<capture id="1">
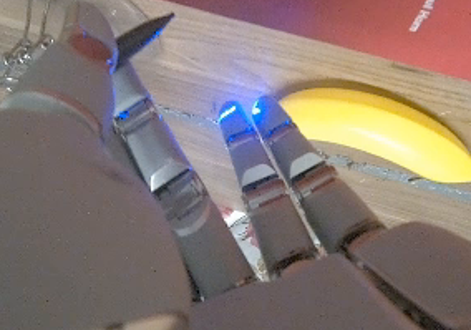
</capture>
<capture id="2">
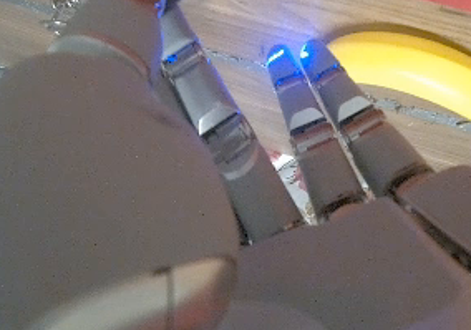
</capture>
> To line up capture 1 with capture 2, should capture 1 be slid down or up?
up
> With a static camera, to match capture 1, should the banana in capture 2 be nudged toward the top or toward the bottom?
toward the bottom
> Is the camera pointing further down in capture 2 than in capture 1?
yes
